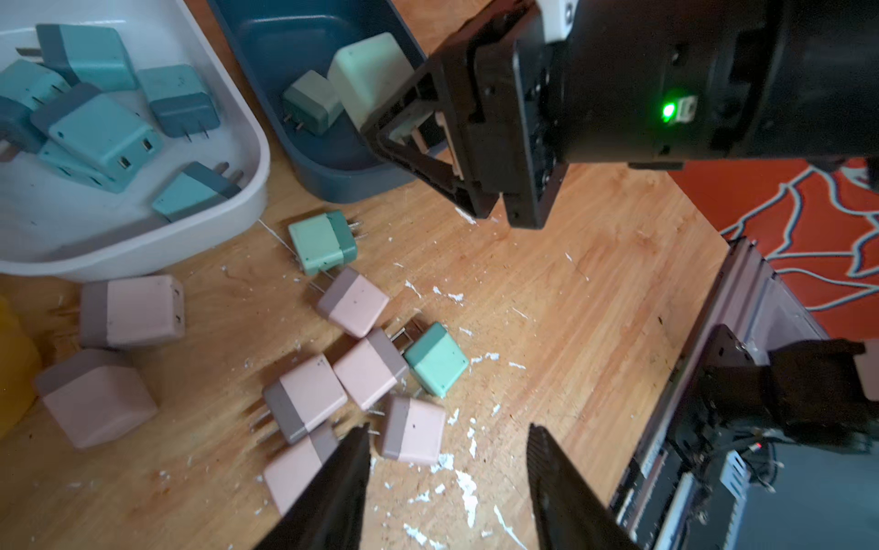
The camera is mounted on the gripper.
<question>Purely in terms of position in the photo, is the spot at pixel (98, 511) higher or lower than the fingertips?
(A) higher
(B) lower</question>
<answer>(B)</answer>
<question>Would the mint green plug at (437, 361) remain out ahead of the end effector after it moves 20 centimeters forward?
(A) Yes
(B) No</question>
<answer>(B)</answer>
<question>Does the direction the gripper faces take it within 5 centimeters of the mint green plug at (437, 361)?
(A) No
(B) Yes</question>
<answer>(A)</answer>
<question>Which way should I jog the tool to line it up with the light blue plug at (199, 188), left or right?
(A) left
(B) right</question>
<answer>(A)</answer>
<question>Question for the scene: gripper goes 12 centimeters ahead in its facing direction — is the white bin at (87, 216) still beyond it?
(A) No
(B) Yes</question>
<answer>(B)</answer>
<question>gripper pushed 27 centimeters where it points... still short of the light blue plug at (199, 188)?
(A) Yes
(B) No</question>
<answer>(B)</answer>
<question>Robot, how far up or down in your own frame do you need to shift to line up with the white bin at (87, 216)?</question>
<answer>up: 1.6 centimeters</answer>
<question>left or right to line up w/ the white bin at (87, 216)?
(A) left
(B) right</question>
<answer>(A)</answer>
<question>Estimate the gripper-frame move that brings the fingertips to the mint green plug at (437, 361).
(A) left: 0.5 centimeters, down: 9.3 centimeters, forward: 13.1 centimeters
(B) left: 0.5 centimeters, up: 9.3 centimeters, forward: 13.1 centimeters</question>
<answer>(A)</answer>
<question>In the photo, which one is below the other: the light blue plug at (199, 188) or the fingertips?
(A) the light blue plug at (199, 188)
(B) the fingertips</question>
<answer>(B)</answer>
